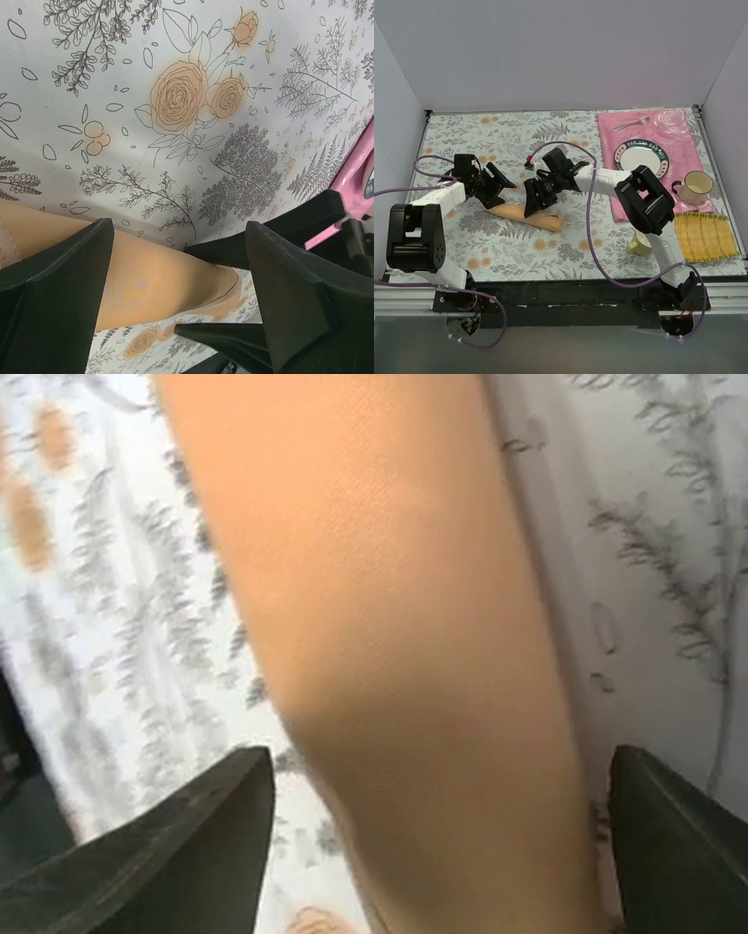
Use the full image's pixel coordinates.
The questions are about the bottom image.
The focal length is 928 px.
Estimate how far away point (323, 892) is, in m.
0.23
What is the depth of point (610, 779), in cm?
15.7
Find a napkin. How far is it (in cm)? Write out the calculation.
Pixel: (377, 546)
Endpoints: (272, 701), (544, 607)
Apparent size = sqrt((544 - 272)**2 + (701 - 607)**2) = 288 px
Physical size ~ 4.7 cm
Distance from the camera = focal length * physical size / apparent size = 928 * 4.7 / 288 = 15.1 cm
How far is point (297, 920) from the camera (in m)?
0.24
